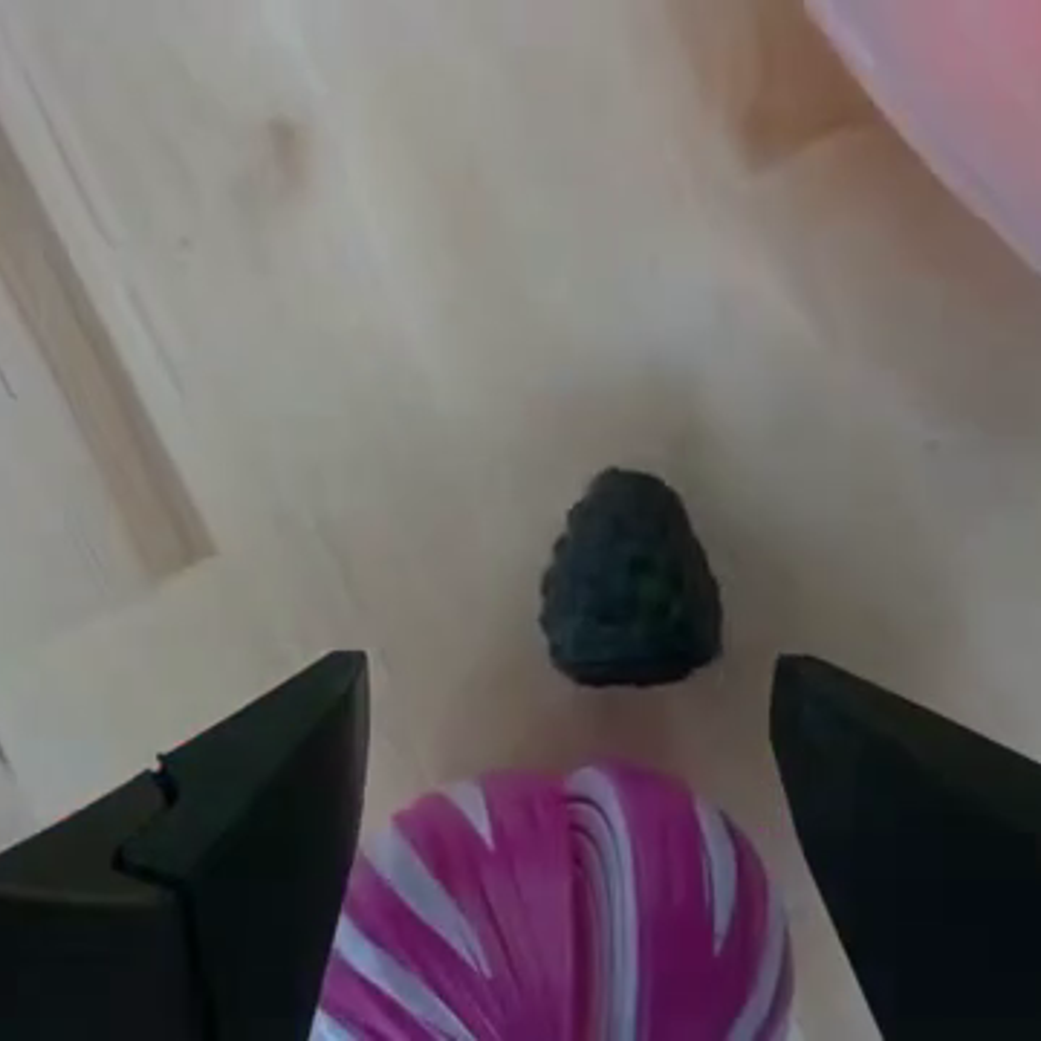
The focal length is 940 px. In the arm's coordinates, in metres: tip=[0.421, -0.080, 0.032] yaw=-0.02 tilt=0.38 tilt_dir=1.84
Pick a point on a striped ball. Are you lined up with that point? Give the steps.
Striped ball: pixel (559, 915)
Where the gripper would land: (575, 684)
Offset right in the image ~ -0.002 m
Offset up in the image ~ -0.022 m
Image right, in the arm's axes = (cos(yaw), sin(yaw)) = (cos(-0.02), sin(-0.02)) = (1.000, -0.020)
Image up, in the arm's axes = (-sin(yaw), cos(yaw)) = (0.020, 1.000)
Move = offset right * image right + offset up * image up = -0.002 * (1.000, -0.020) + (-0.022) * (0.020, 1.000) = (-0.002, -0.022) m
Goal = tip + move = (0.421, -0.080) + (-0.002, -0.022) = (0.419, -0.102) m
Distance to move = sqrt((-0.002)**2 + (-0.022)**2) = 0.022 m
Lined up (within 0.02 m)? 0.022 >= 0.02, so no
